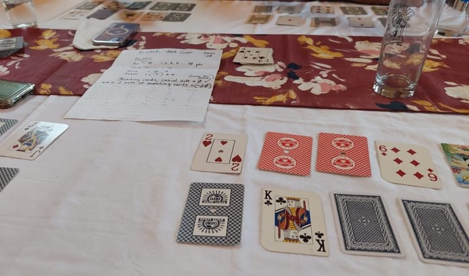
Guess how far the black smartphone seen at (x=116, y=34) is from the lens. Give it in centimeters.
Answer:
~99.4 cm
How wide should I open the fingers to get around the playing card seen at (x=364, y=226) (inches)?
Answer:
~2.5 in
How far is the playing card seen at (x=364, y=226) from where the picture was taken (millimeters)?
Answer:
~538 mm
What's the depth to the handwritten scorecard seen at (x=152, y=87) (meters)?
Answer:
~0.797 m
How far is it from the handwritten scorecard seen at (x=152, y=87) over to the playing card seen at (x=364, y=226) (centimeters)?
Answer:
~41.1 cm
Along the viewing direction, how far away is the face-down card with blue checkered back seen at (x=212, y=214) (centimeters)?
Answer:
~55.3 cm
